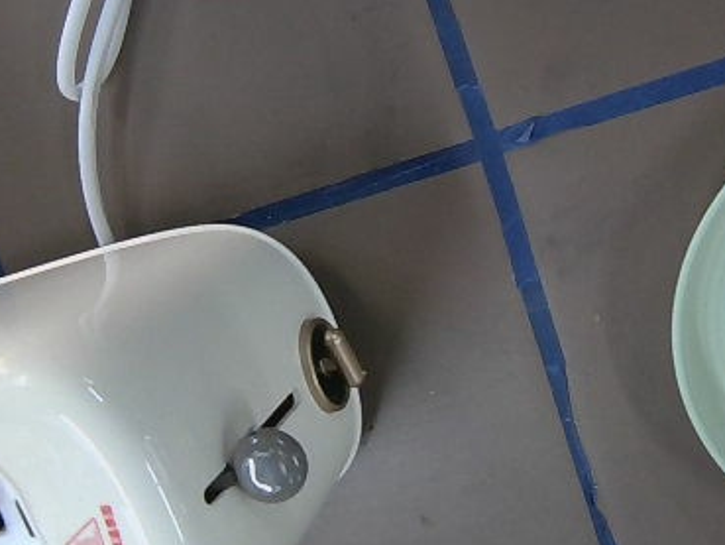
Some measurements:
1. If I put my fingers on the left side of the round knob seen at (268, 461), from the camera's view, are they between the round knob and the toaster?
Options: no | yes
yes
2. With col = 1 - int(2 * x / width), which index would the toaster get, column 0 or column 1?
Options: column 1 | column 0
column 1
